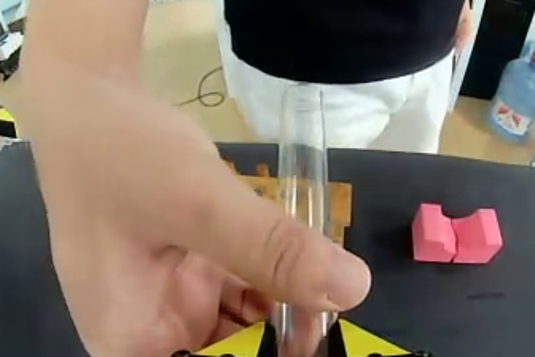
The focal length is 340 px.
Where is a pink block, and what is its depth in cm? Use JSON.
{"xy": [433, 233], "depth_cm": 29.0}
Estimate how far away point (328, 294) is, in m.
0.094
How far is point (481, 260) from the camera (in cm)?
30.4
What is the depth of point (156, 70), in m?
1.903
